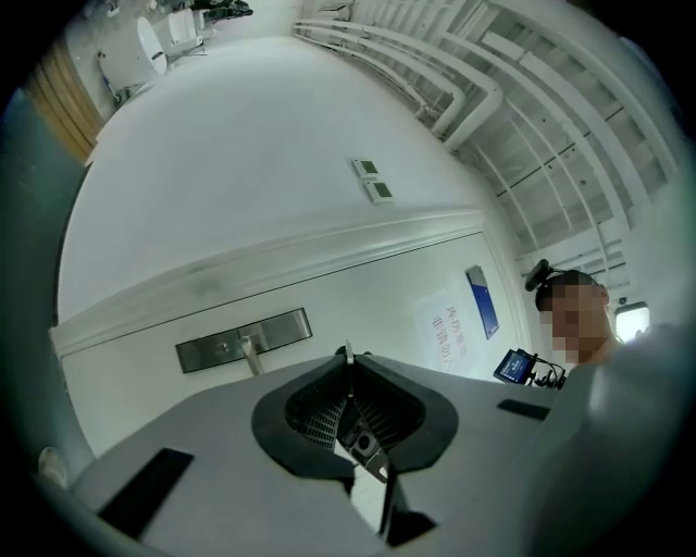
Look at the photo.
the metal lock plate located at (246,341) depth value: 0.287 m
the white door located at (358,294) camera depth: 0.413 m
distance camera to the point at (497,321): 0.539 m
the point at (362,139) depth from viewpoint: 0.582 m
